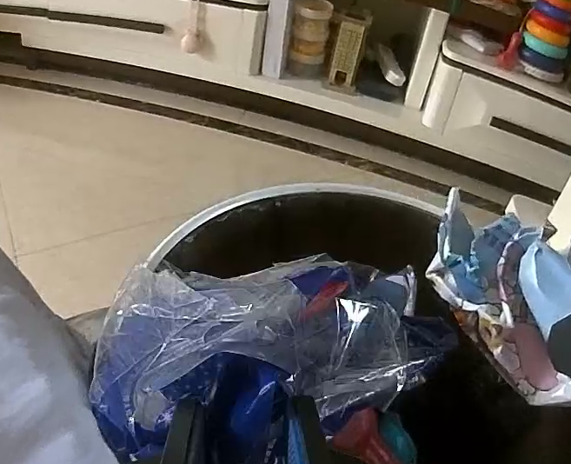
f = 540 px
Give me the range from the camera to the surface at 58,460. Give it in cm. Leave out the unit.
15.0
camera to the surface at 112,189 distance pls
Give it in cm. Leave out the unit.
97.5
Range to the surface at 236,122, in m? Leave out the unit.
1.200
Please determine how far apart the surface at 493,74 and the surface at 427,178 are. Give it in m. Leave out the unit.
0.273
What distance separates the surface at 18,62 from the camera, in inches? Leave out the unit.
50.2
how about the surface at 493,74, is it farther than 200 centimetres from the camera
No
